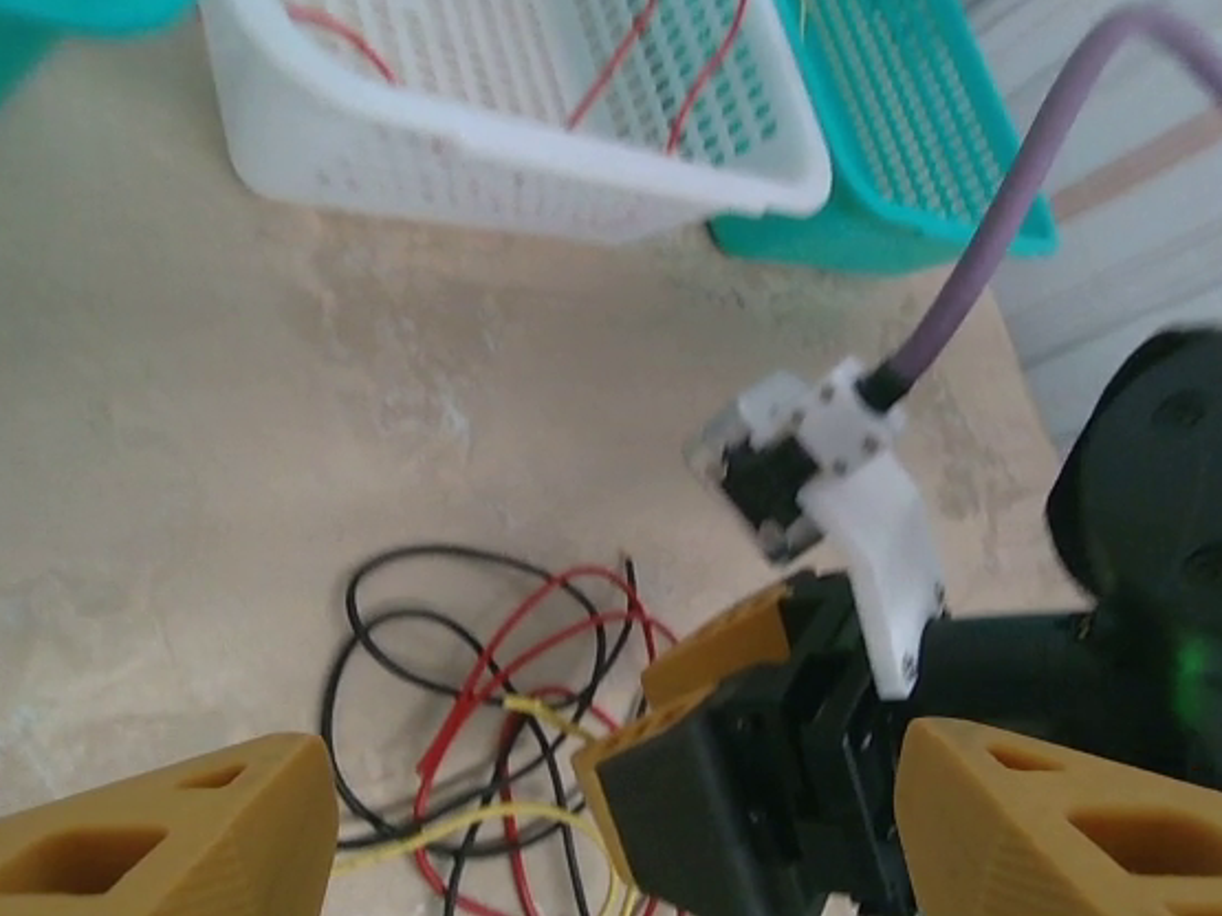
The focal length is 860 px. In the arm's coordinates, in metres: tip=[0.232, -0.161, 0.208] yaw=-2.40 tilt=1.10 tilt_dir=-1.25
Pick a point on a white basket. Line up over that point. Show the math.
White basket: at (494, 45)
Spot straight below the gripper: (150, 845)
Offset right in the image ≈ 0.065 m
Offset up in the image ≈ 0.361 m
Image right, in the arm's axes = (cos(yaw), sin(yaw)) = (cos(-2.40), sin(-2.40)) = (-0.737, -0.675)
Image up, in the arm's axes = (-sin(yaw), cos(yaw)) = (0.675, -0.737)
Move = offset right × image right + offset up × image up = 0.065 × (-0.737, -0.675) + 0.361 × (0.675, -0.737) = (0.196, -0.310) m
Goal = tip + move = (0.232, -0.161) + (0.196, -0.310) = (0.428, -0.471) m
Distance to move = √(0.196² + (-0.310)²) = 0.367 m
Lined up before the move (within 0.02 m)? 0.367 ≥ 0.02, so no
